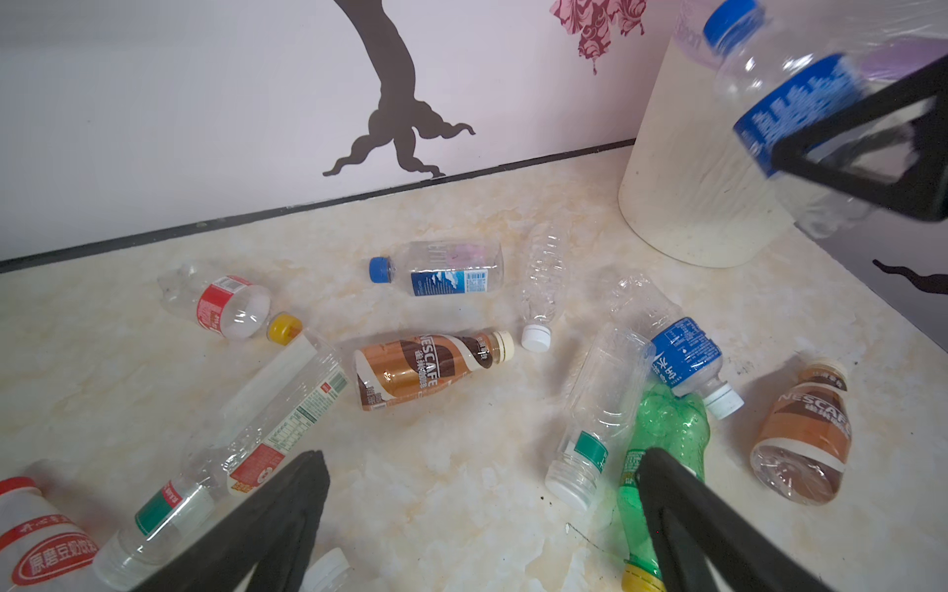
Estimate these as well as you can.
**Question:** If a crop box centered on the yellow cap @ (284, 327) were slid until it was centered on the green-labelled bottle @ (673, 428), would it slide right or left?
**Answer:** Right.

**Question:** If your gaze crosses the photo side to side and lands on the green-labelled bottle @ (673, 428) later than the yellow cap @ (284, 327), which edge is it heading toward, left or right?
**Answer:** Right.

